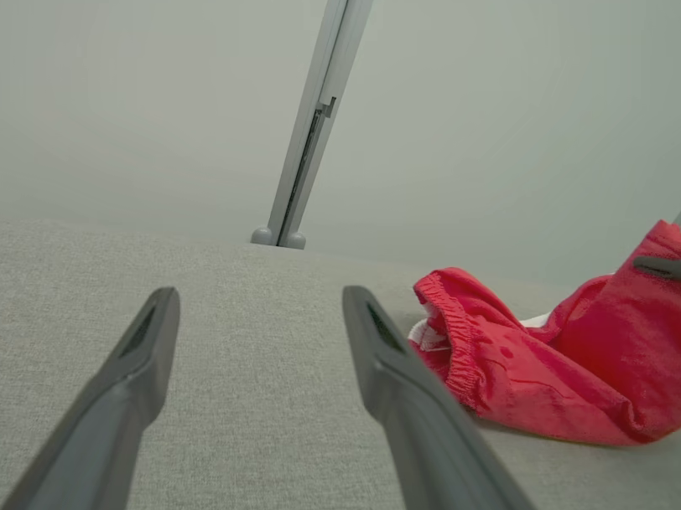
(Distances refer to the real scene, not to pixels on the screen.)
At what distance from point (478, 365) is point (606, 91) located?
82.6 centimetres

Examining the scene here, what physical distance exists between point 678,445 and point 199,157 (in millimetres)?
676

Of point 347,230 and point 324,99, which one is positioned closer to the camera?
point 324,99

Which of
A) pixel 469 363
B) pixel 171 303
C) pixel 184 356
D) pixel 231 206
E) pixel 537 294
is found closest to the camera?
pixel 171 303

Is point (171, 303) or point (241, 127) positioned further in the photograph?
point (241, 127)

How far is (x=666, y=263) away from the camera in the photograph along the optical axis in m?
0.320

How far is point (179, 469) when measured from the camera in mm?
197

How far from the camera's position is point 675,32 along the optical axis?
862 millimetres

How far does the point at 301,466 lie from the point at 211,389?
0.067m

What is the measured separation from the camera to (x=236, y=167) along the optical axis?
712 mm

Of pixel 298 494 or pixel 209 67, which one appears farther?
pixel 209 67

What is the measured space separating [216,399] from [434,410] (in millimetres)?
197

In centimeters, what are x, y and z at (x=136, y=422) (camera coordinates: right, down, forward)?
(-3.7, 3.1, 7.2)

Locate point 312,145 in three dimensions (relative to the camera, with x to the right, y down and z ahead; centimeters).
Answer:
(-5.1, -19.6, 74.6)

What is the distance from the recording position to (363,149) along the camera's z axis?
30.66 inches

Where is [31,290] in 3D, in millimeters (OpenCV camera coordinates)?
(-218, 26, 262)

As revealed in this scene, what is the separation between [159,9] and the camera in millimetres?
550

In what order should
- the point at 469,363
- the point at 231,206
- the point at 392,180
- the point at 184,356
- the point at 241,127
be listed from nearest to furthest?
the point at 184,356, the point at 469,363, the point at 241,127, the point at 231,206, the point at 392,180

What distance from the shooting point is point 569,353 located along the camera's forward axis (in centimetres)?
35.9

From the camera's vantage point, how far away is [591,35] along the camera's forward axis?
31.86 inches

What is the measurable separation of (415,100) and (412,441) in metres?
0.765

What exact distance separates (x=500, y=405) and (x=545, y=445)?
0.050m

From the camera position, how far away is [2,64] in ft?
1.665
